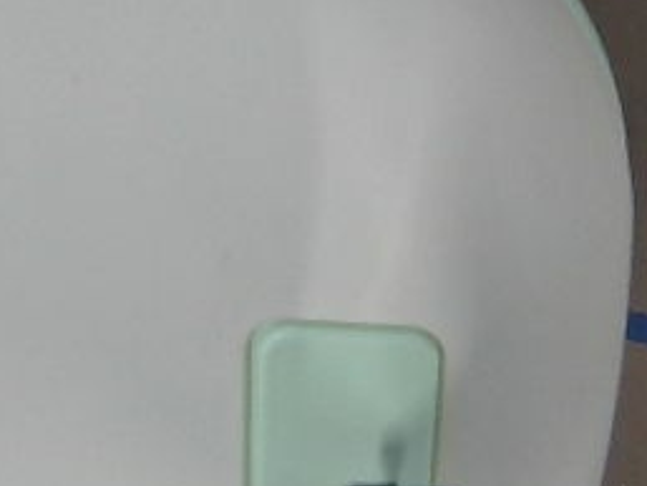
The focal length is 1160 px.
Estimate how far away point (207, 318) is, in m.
0.153
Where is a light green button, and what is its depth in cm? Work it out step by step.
Pixel: (343, 409)
Edges: (248, 455), (432, 465)
Size in pixels = sqrt((432 - 248)**2 + (465 - 455)**2) = 184 px
Real size ~ 2.5 cm
Distance from the camera = focal length * real size / size in pixels = 1160 * 2.5 / 184 = 15.8 cm
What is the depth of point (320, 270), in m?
0.149
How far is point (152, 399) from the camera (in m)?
0.158
